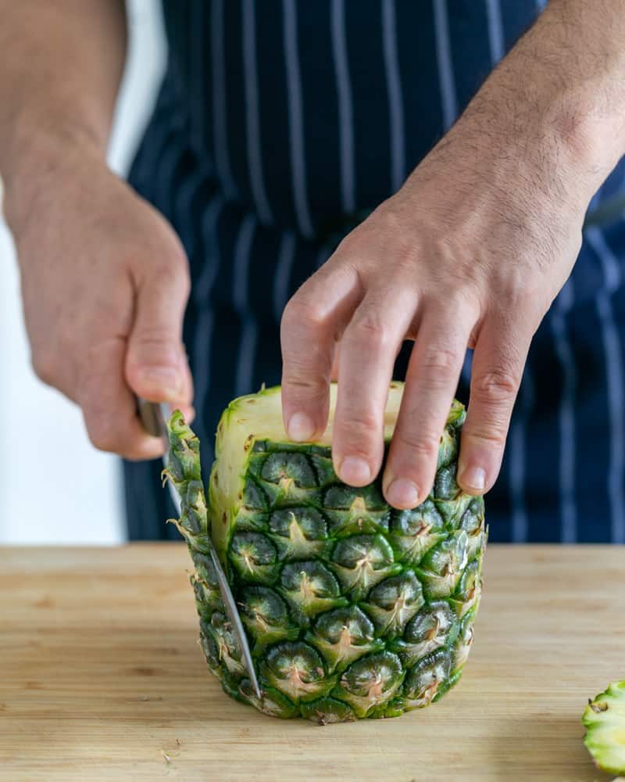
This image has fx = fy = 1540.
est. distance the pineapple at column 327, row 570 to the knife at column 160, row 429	6 in.
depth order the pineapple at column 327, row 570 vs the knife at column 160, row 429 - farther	The knife.
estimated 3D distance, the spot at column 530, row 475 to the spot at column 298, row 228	8 in.
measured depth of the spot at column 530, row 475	34 in.
